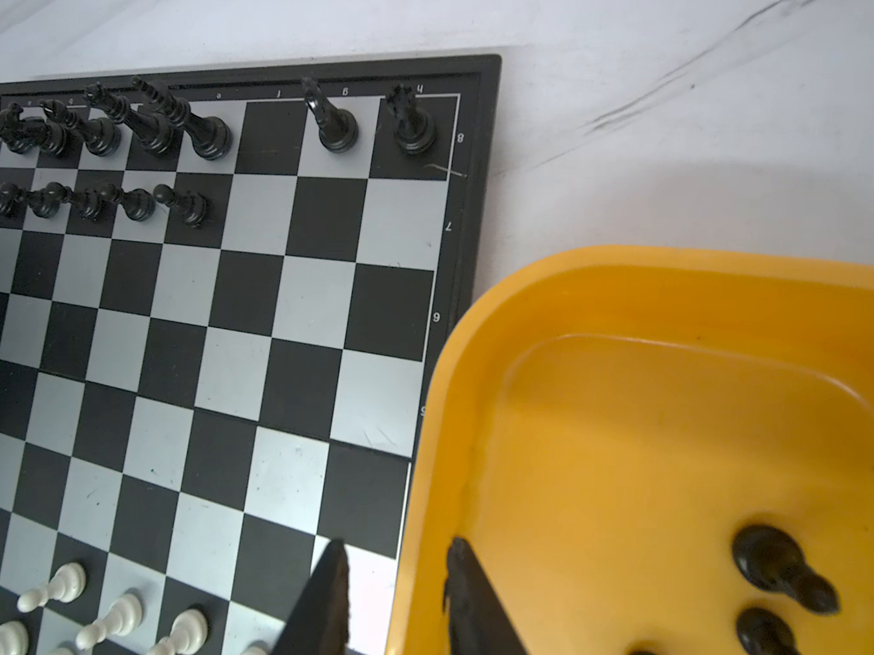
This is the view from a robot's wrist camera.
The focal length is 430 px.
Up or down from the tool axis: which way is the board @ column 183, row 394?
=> Move the gripper down.
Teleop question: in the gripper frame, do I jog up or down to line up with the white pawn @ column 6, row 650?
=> It's down.
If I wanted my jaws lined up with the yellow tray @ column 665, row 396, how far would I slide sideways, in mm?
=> From here, 104 millimeters right.
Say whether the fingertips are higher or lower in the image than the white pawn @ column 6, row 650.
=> The fingertips are higher in the image.
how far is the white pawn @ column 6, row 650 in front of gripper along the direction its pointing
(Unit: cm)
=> Close to 6.2 centimeters.
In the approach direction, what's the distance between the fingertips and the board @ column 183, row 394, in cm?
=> 11.0 centimeters in the pointing direction.
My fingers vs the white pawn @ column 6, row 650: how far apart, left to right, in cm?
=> Something like 18.9 centimeters left.
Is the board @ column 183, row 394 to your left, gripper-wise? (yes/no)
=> yes
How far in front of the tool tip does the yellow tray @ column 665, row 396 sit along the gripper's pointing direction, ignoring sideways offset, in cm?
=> That'd be 7.0 centimeters.
